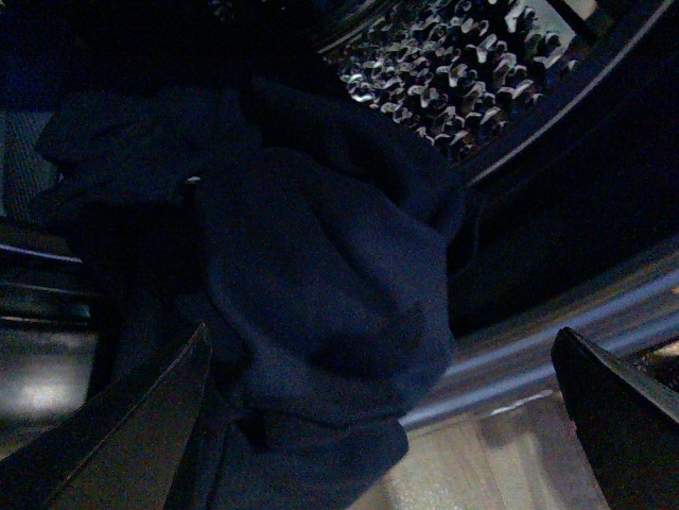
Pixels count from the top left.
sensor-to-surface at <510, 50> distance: 37.9 cm.
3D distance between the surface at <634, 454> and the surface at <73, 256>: 22.4 cm.
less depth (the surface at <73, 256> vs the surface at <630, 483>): The surface at <630, 483>.
